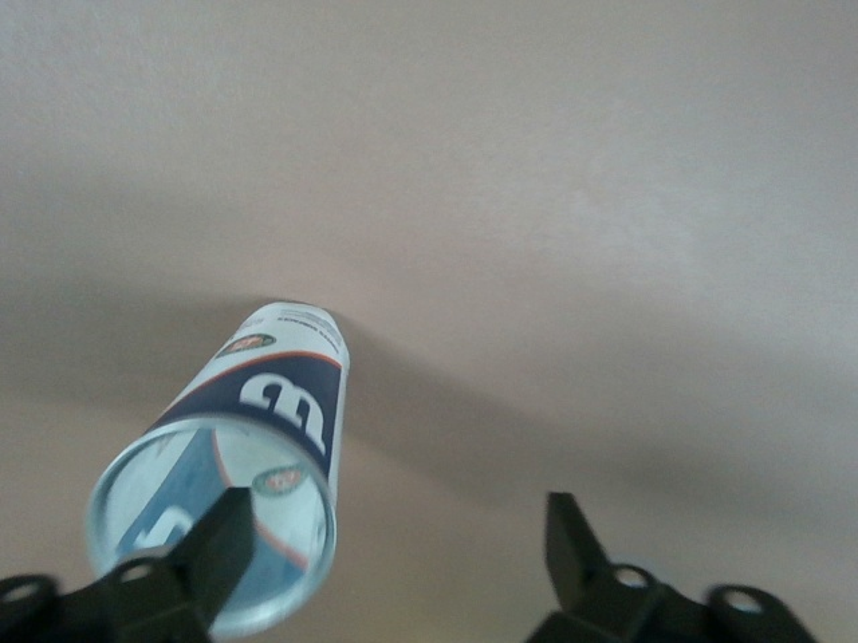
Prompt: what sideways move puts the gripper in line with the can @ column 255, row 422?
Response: left by 0.05m

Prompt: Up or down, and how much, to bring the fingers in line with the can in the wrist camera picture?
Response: up by 0.03m

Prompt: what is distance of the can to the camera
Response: 0.17m

